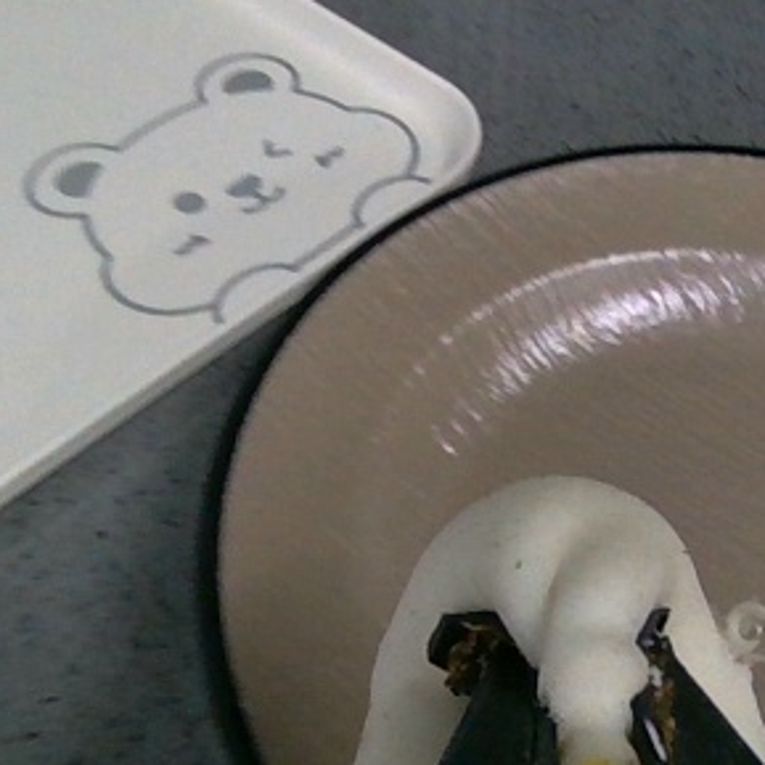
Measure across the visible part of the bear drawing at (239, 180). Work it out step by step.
Real size ≈ 10.1 cm
Edge pixels: (101, 256), (365, 111)
Size in the image = sqrt((365 - 101)^2 + (256 - 111)^2) = 301 px
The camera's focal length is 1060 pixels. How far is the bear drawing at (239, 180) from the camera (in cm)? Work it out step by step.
Distance = focal length * real size / size in the image = 1060 * 10.1 / 301 = 35.6 cm
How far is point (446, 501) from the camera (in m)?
0.240
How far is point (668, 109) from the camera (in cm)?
35.3
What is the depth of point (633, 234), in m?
0.269
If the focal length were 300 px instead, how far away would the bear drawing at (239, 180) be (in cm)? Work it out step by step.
Distance = focal length * real size / size in the image = 300 * 10.1 / 301 = 10.1 cm
